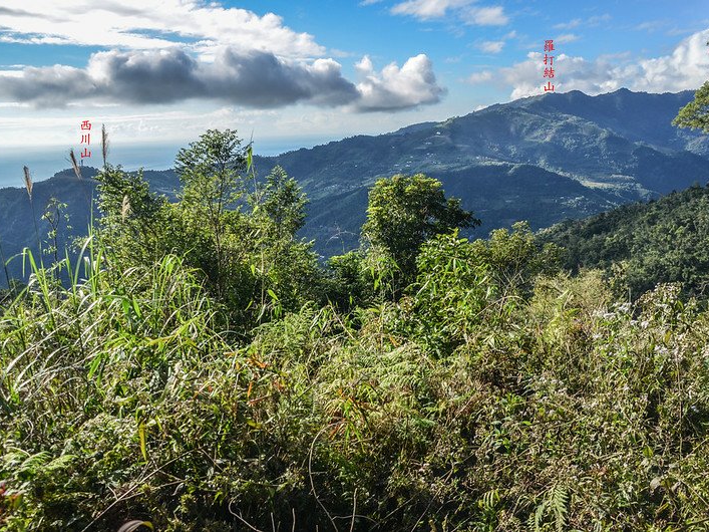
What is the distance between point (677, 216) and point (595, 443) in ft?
262

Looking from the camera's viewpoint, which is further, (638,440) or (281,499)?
(638,440)

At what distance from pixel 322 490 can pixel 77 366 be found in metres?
1.32

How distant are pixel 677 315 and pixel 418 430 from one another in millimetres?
1901

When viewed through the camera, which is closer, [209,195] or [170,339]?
[170,339]

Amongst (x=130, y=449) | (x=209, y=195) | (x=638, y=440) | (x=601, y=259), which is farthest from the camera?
(x=601, y=259)

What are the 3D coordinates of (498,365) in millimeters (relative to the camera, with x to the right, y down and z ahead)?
(955, 659, 3020)

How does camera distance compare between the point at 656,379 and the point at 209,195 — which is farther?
the point at 209,195

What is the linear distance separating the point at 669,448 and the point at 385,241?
892 inches

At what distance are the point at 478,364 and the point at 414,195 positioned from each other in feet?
76.3

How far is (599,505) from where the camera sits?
6.68 feet

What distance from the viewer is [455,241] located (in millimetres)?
4890

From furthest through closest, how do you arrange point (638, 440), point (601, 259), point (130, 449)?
point (601, 259) → point (638, 440) → point (130, 449)

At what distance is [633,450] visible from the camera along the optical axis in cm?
223

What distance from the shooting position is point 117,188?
816 inches

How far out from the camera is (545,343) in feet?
10.3

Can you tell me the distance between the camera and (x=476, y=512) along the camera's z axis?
2.20 metres

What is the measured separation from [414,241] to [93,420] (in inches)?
918

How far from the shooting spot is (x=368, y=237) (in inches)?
867

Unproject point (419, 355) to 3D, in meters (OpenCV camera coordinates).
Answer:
(0.45, 0.62, 3.18)

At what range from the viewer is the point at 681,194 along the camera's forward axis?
245 feet

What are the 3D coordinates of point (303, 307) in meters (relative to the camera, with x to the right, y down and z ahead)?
(-0.51, 0.41, 4.56)

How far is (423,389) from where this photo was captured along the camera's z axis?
2842 millimetres
